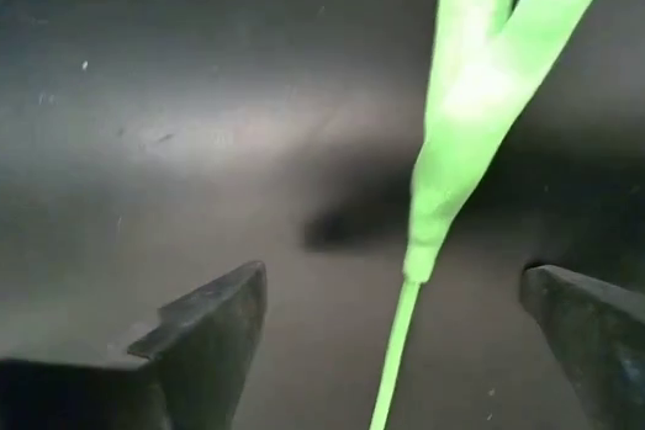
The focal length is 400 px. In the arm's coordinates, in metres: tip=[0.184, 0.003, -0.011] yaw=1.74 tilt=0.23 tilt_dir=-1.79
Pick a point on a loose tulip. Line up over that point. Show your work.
Loose tulip: pixel (444, 221)
Spot straight below the gripper: (410, 272)
Error right in the image ≈ 0.009 m
Error up in the image ≈ 0.016 m
Image right, in the arm's axes = (cos(yaw), sin(yaw)) = (cos(1.74), sin(1.74)) = (-0.168, 0.986)
Image up, in the arm's axes = (-sin(yaw), cos(yaw)) = (-0.986, -0.168)
Move = error right × image right + error up × image up = 0.009 × (-0.168, 0.986) + 0.016 × (-0.986, -0.168) = (-0.017, 0.006) m
New position = tip + move = (0.184, 0.003) + (-0.017, 0.006) = (0.167, 0.009) m
Length of the move = √((-0.017)² + 0.006²) = 0.018 m
Lined up before moving (within 0.02 m)? 0.018 < 0.02, so yes
